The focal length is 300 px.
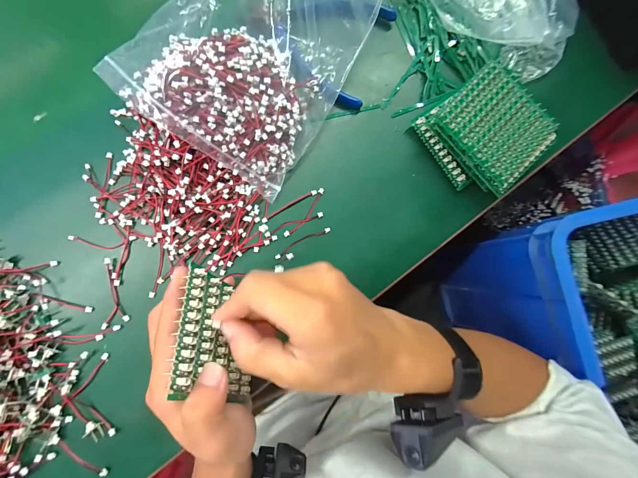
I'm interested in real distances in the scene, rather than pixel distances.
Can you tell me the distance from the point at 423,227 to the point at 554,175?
598 mm

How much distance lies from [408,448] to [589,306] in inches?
19.93

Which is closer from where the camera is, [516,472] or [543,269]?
[516,472]

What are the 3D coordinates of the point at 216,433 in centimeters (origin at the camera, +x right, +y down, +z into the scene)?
(-5.8, 11.1, 17.3)

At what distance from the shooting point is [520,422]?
10.06 inches

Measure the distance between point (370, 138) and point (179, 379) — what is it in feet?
0.855

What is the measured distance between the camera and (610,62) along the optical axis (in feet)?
1.166

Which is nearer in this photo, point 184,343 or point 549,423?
point 184,343

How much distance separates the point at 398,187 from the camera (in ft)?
1.006

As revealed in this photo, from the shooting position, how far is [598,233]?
504 mm

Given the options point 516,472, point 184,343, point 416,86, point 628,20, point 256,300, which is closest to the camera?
point 256,300

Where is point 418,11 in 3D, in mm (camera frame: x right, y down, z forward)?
(102, -233, 311)

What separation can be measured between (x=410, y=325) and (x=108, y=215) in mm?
270

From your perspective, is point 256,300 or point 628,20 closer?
point 256,300

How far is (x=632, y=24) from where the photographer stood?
1.121 feet

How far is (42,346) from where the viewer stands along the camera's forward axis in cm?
25.1

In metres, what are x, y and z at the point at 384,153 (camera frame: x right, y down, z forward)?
(0.066, -0.086, 0.306)

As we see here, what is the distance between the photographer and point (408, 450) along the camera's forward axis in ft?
0.716

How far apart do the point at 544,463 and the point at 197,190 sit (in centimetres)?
34.3

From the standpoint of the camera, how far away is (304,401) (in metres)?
0.388

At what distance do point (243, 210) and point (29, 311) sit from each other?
0.196 meters

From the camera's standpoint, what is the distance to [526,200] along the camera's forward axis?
662 millimetres

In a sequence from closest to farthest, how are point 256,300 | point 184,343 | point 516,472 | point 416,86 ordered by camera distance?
point 256,300 < point 184,343 < point 516,472 < point 416,86
